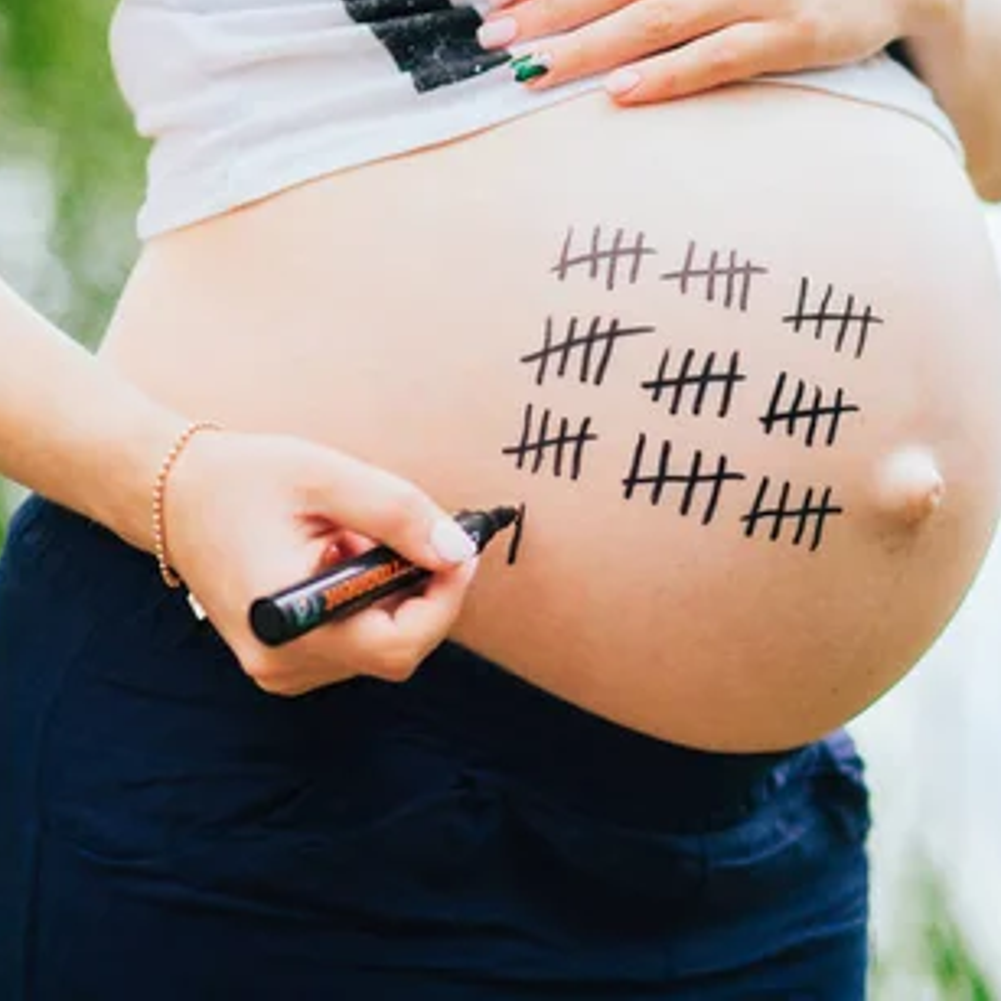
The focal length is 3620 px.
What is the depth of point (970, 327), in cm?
171.5
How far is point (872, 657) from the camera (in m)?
1.69
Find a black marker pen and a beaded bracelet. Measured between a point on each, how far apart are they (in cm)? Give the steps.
Black marker pen: at (357, 585), depth ≈ 144.7 cm
Beaded bracelet: at (158, 497), depth ≈ 152.5 cm
Difference across the image ≈ 9.5 cm
Depth difference = 152.5 - 144.7 = 7.8 cm
Distance = sqrt(difference across the image^2 + depth difference^2) = sqrt(9.5^2 + 7.8^2) = 12.3 cm
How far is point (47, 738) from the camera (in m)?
1.65
